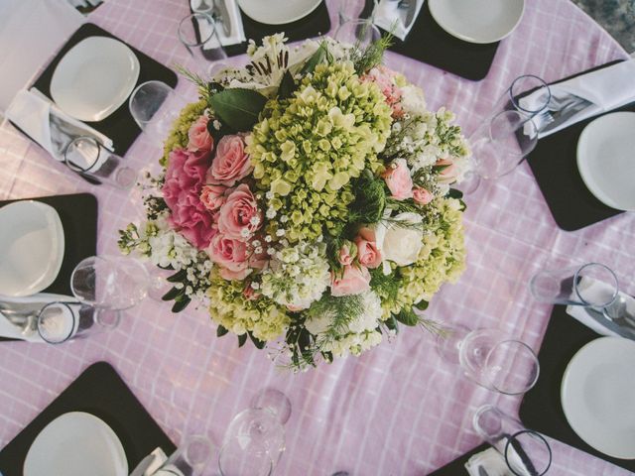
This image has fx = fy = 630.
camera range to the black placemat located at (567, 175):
112.8 cm
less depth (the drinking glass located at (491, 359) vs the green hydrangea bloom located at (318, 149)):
The green hydrangea bloom
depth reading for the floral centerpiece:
78.0 cm
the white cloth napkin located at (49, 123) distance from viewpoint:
113.7 cm
